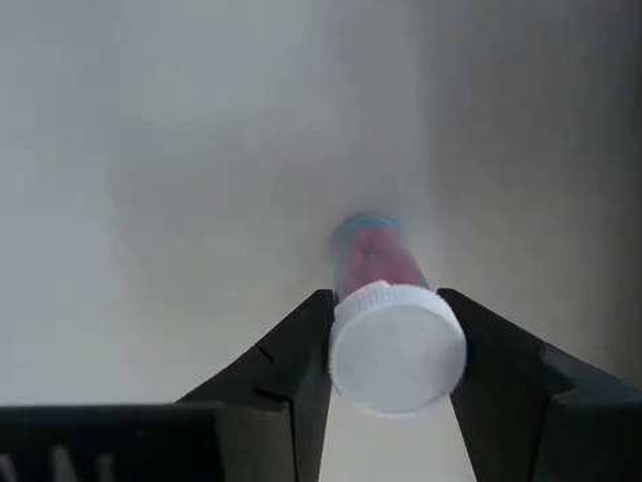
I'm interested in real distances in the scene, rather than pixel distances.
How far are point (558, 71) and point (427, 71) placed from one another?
0.039 m

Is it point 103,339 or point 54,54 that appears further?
point 103,339

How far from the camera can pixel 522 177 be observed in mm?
132

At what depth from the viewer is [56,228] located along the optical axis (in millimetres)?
140

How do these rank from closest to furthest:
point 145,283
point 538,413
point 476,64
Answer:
1. point 538,413
2. point 476,64
3. point 145,283

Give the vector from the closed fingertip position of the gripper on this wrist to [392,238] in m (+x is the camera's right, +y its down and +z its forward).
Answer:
(0.003, -0.019, 0.019)

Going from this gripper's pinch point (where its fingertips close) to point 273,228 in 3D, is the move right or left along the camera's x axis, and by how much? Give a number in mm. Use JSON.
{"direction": "left", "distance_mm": 33}

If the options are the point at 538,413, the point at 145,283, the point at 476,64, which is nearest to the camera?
the point at 538,413

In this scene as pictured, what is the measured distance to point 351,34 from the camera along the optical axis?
12.0 cm

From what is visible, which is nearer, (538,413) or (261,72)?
(538,413)

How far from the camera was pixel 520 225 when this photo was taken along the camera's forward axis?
138 millimetres

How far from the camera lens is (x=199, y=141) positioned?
0.130 metres

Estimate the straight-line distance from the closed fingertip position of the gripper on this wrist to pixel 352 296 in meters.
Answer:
0.027

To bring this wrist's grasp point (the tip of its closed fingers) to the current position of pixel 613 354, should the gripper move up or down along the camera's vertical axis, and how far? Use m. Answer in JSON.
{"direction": "down", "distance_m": 0.024}

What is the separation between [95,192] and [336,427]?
4.60 inches

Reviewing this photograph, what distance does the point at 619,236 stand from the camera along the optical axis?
13.8 cm

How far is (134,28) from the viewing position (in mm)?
120

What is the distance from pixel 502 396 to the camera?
0.072 meters

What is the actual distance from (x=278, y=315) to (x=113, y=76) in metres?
0.087

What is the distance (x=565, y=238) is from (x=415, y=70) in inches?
2.93

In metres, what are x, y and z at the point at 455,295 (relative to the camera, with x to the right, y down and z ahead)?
(0.032, 0.013, 0.101)

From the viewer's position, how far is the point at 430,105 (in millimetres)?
126

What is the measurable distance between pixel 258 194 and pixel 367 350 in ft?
0.227

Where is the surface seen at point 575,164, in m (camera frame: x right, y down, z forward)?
(0.080, -0.024, 0.131)

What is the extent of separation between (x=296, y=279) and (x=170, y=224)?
0.043m

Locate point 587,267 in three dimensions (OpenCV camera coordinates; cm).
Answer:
(9.1, 0.9, 14.2)

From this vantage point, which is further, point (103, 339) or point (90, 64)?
point (103, 339)
